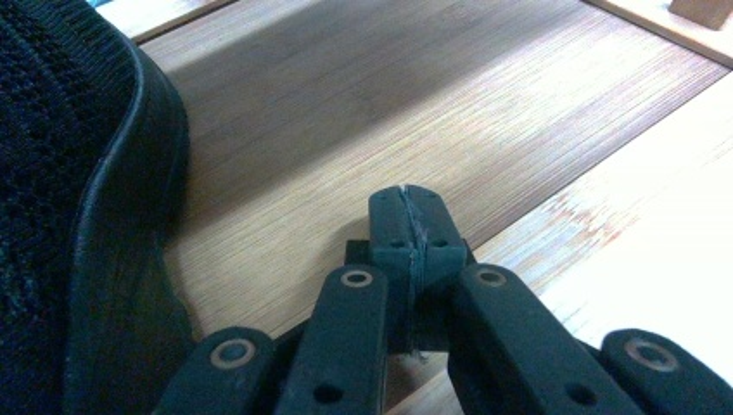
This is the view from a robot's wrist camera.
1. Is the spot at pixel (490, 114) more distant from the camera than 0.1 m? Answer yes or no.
yes
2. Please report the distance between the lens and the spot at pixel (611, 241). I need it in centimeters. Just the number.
10.8
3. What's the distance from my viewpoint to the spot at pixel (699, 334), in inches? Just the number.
3.7
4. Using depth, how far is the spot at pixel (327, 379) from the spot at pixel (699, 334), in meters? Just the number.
0.099
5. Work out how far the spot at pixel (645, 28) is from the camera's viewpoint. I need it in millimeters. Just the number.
149
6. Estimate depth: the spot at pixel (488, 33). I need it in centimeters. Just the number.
16.2
